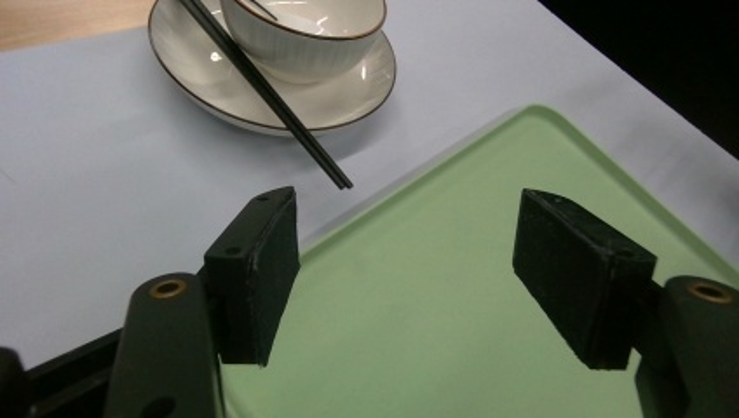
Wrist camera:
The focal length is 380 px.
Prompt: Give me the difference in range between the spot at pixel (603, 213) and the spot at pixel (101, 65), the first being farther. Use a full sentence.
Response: In this image, the spot at pixel (603, 213) is behind the spot at pixel (101, 65) by roughly 7.0 centimeters.

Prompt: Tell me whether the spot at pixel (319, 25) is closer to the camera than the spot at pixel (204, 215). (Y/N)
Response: N

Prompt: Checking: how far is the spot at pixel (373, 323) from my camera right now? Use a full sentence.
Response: The spot at pixel (373, 323) has a depth from the camera of 22.3 centimeters.

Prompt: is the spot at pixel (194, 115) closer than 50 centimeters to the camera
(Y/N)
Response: Y

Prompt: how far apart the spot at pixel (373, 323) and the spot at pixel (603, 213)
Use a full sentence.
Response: The spot at pixel (373, 323) and the spot at pixel (603, 213) are 24.2 centimeters apart.

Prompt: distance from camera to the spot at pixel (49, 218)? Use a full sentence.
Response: The camera sees the spot at pixel (49, 218) at a depth of 20.3 centimeters.

